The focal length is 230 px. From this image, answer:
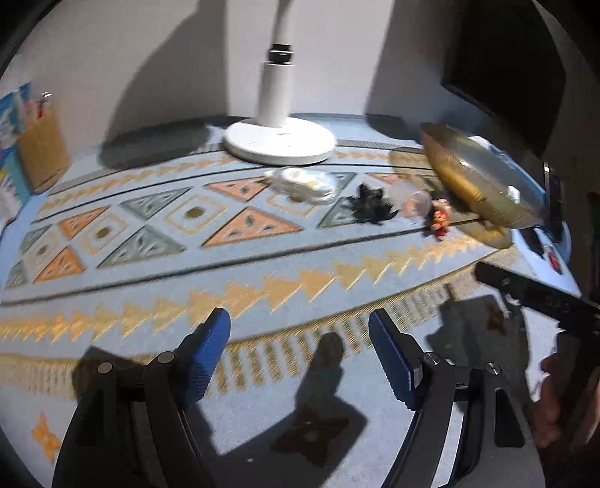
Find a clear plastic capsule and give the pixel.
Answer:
(413, 201)

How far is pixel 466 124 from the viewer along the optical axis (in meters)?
0.47

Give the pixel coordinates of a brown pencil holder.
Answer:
(43, 150)

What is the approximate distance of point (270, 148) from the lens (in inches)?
10.17

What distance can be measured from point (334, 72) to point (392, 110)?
0.17m

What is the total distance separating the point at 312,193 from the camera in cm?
21.6

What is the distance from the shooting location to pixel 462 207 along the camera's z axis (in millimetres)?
278

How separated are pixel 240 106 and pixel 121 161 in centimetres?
21.5

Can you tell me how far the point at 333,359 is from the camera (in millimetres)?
129

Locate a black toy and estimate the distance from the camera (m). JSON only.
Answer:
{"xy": [369, 207], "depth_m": 0.211}

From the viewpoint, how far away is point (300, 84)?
0.33 m

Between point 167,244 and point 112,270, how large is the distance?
0.180ft

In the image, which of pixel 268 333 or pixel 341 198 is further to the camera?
pixel 341 198

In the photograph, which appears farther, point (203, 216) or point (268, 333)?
point (203, 216)

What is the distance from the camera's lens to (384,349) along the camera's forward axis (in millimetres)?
89

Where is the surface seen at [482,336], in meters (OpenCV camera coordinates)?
(0.164, 0.076, 0.145)

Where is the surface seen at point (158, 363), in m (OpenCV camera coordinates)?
(-0.051, 0.042, 0.066)

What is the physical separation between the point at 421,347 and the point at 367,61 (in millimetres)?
458

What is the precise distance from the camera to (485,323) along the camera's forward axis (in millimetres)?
154

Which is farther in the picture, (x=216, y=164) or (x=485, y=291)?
(x=216, y=164)
